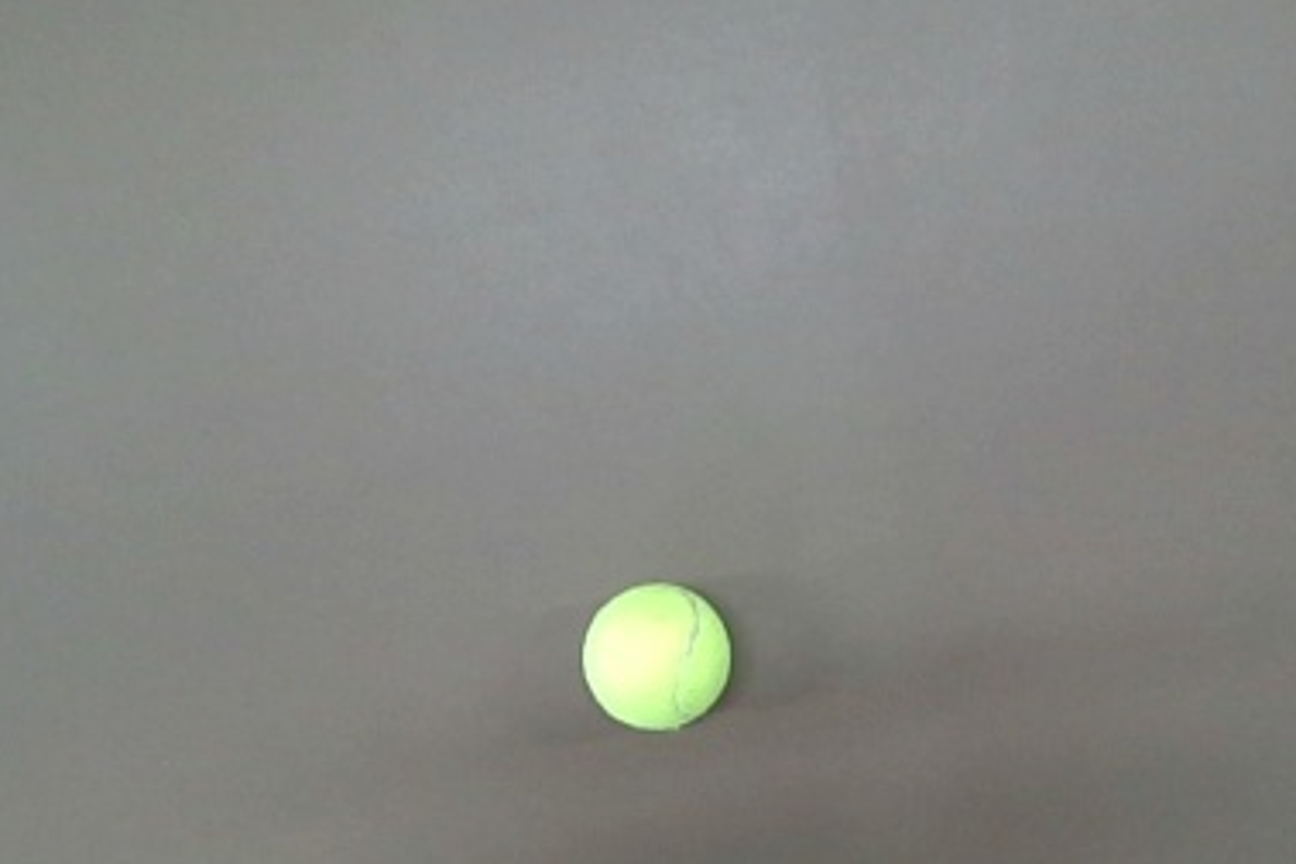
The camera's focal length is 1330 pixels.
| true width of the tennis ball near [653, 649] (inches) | 2.5 |
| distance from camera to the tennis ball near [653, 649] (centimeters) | 58.0 |
